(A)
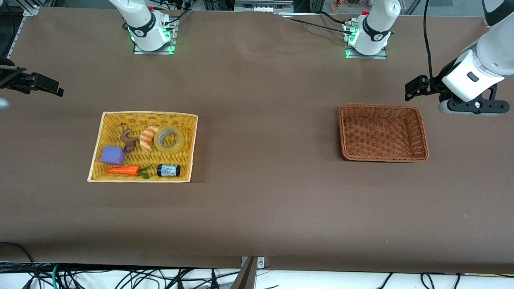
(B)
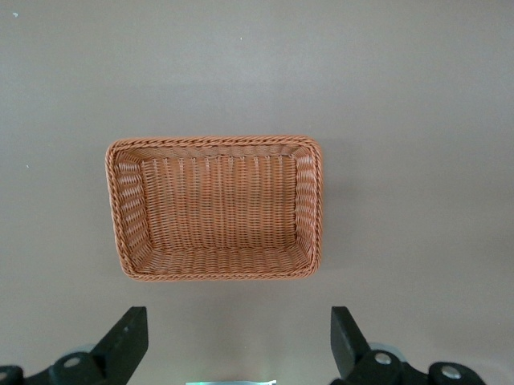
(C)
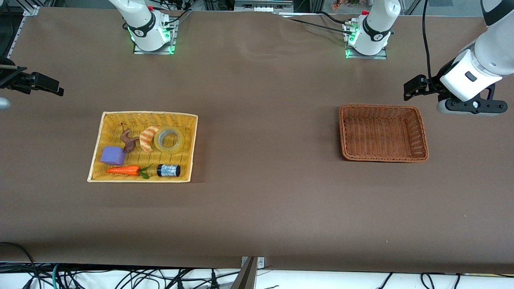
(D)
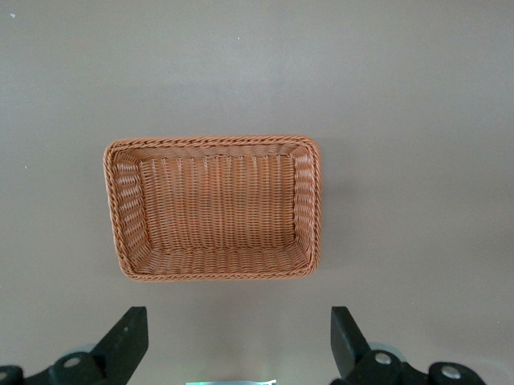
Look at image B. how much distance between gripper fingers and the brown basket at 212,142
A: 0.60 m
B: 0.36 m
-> B: 0.36 m
